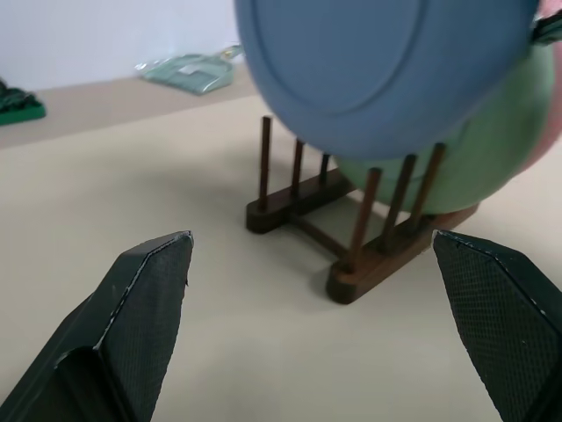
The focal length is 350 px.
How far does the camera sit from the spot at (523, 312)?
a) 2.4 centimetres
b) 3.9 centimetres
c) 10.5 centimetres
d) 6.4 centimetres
d)
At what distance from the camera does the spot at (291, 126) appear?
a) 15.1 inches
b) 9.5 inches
b)
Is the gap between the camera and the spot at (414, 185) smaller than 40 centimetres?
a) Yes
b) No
a)
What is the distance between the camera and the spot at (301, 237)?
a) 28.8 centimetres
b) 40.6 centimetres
a)
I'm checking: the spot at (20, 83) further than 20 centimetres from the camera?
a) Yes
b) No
a)
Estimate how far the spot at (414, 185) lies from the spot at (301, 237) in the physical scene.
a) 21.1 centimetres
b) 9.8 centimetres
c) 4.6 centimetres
b)
